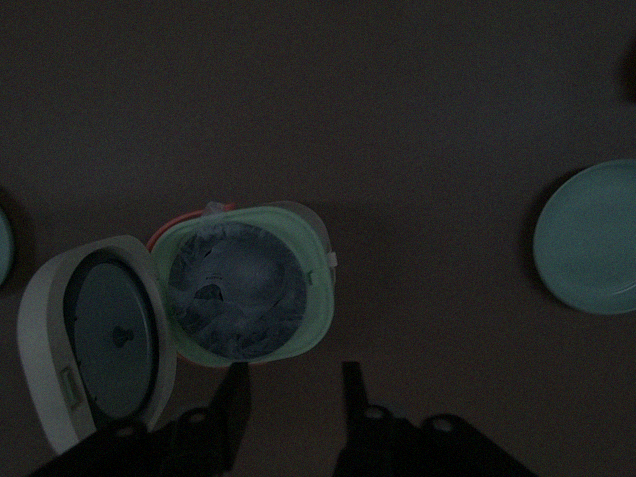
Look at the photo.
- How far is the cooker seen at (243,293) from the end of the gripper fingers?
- 9.1 inches.
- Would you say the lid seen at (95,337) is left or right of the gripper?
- Left.
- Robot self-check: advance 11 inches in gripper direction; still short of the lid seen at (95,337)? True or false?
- False.
